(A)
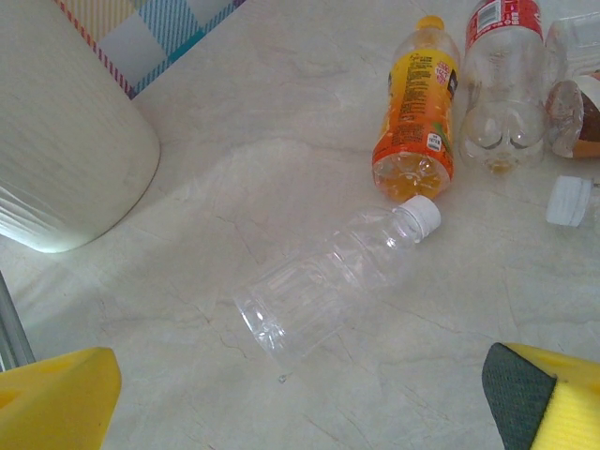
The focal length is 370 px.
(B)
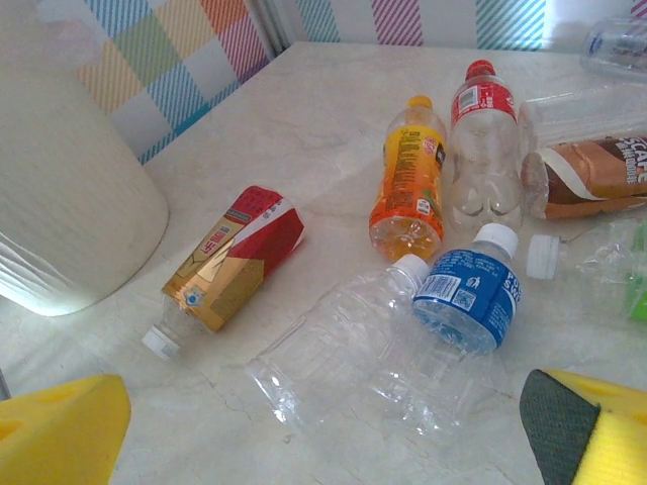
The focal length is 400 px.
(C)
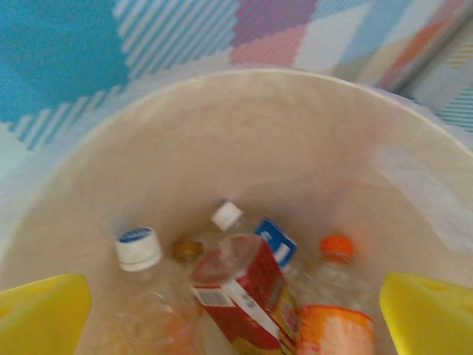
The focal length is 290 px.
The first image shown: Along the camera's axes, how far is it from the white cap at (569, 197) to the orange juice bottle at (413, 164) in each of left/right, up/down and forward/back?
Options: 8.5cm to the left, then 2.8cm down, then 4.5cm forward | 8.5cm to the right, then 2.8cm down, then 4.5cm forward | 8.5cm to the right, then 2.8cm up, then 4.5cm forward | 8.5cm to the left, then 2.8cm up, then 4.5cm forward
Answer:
8.5cm to the left, then 2.8cm up, then 4.5cm forward
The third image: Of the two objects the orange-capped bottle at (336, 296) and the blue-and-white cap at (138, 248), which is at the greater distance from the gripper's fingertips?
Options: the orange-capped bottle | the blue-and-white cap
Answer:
the orange-capped bottle
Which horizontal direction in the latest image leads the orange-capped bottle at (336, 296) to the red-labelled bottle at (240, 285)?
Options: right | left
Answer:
left
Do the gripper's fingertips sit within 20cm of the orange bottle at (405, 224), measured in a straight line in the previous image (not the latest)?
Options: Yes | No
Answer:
No
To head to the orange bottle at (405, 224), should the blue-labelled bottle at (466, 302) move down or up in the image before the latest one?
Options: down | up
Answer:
up
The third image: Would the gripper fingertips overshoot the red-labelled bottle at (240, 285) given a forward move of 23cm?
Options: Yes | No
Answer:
Yes
